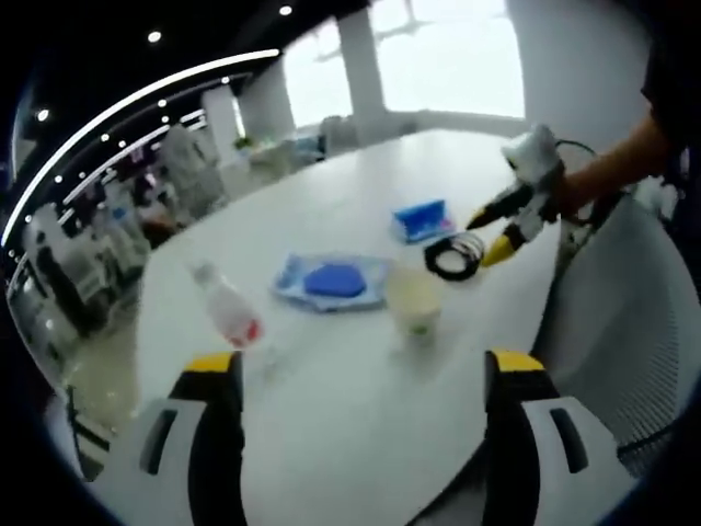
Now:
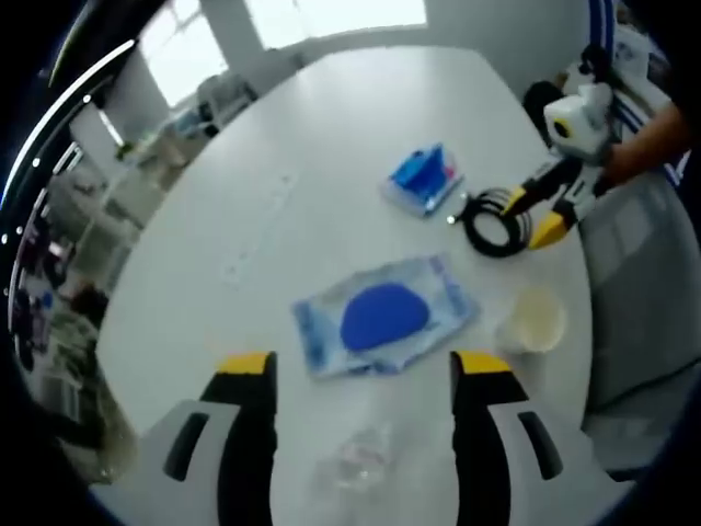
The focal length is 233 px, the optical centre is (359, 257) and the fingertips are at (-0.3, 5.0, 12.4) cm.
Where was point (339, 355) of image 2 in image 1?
[296, 288]
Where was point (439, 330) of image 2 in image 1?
[358, 299]
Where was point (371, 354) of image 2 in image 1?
[312, 296]
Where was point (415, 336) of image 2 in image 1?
[343, 298]
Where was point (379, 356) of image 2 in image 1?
[315, 299]
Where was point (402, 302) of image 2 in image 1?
[352, 278]
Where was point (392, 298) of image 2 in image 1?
[348, 274]
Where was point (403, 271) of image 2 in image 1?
[365, 261]
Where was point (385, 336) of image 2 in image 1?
[327, 291]
